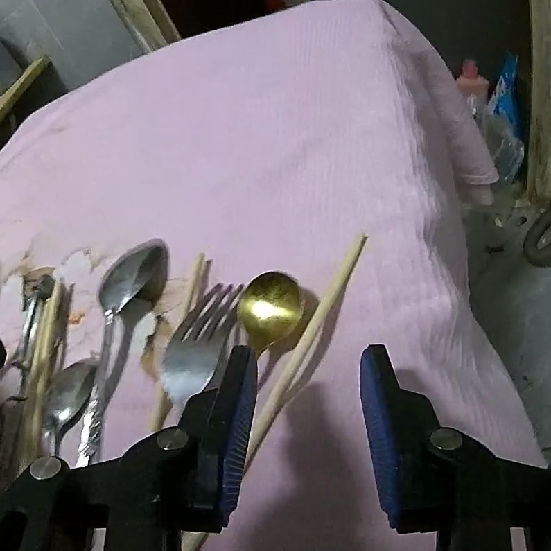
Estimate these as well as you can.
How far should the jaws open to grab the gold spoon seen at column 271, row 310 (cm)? 2.7 cm
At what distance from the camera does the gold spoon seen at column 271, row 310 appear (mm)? 163 mm
